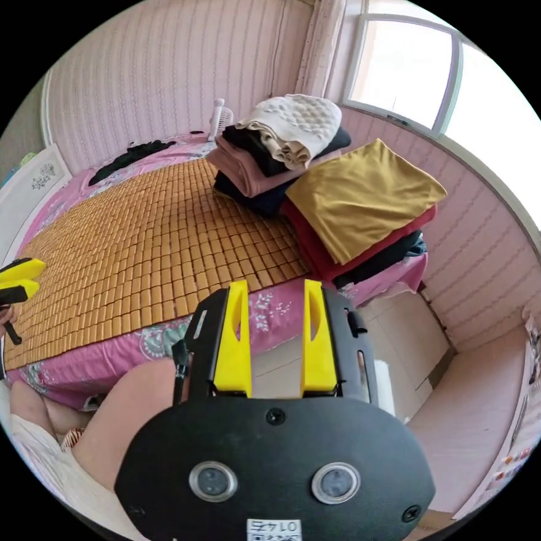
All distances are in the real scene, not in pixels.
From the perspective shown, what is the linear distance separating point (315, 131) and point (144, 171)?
34.38 inches

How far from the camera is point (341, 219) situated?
0.32m

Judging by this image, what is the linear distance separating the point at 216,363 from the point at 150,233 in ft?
1.58

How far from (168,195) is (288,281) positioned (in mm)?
521

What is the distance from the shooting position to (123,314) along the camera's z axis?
27.5cm

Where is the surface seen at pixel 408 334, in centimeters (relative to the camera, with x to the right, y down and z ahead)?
(100.8, 45.3, 95.6)

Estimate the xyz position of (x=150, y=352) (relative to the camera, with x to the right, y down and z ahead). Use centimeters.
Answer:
(-24.3, 16.0, 27.2)

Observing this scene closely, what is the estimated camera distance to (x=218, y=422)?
3.9 centimetres

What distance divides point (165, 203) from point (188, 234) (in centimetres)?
21.3

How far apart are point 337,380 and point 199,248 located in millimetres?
393

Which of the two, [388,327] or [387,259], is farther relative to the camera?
[388,327]

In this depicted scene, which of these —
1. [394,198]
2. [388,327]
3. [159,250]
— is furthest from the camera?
[388,327]

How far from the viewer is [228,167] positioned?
1.324ft

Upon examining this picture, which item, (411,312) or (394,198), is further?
(411,312)

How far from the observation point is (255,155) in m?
0.36

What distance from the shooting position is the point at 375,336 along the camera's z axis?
0.94 m

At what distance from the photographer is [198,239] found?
1.314 ft

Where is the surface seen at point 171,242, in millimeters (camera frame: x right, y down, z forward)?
(-249, -73, 391)

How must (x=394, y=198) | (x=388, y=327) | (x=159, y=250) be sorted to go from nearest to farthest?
(x=394, y=198) < (x=159, y=250) < (x=388, y=327)

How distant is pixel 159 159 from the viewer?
79.1cm

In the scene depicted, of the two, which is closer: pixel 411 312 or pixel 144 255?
pixel 144 255

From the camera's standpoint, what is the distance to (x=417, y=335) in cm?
95.6
